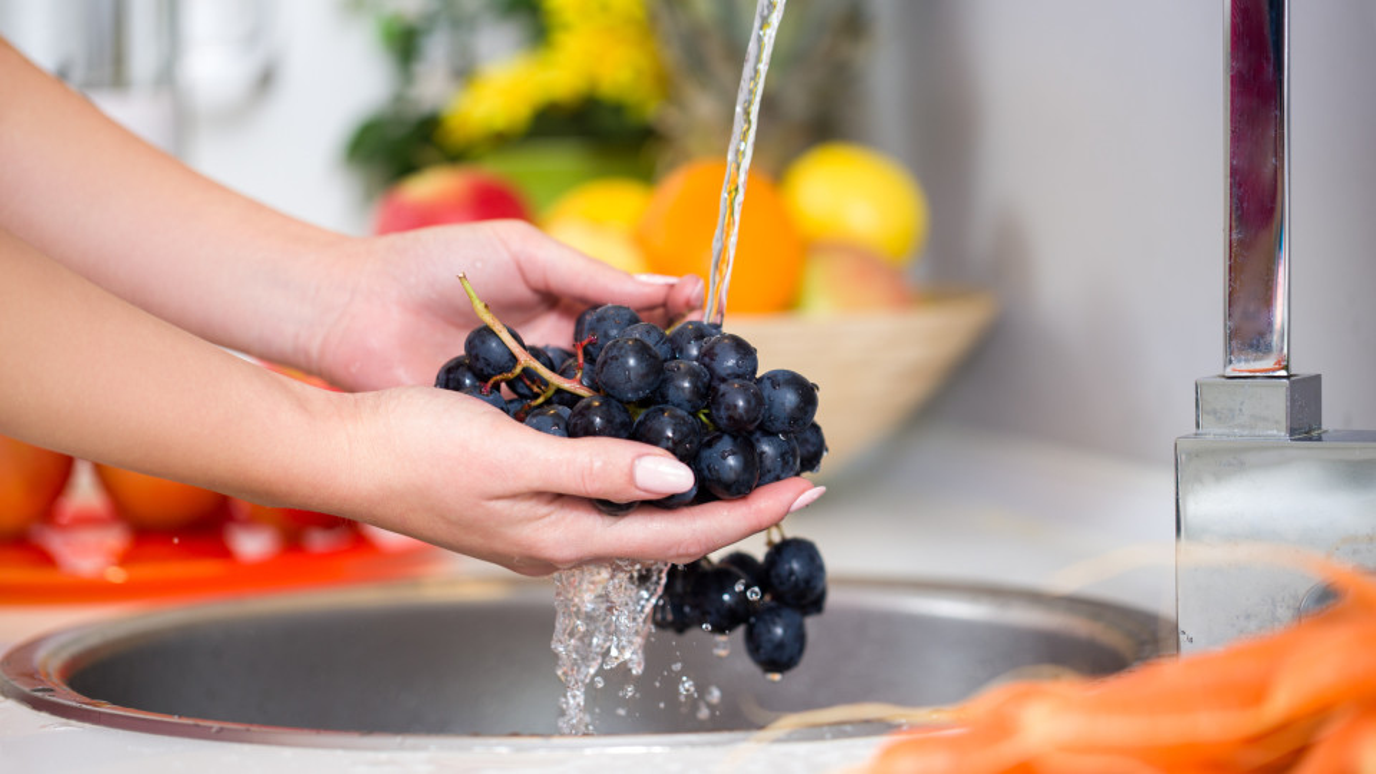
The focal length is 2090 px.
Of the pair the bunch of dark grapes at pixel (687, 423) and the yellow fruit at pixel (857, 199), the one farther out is the yellow fruit.
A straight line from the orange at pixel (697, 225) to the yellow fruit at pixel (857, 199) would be 9.7 cm long.
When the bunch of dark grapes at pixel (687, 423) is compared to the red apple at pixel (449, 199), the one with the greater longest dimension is the bunch of dark grapes.
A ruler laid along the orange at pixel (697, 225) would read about 7.8 cm.
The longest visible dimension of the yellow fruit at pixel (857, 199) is 7.5 cm.
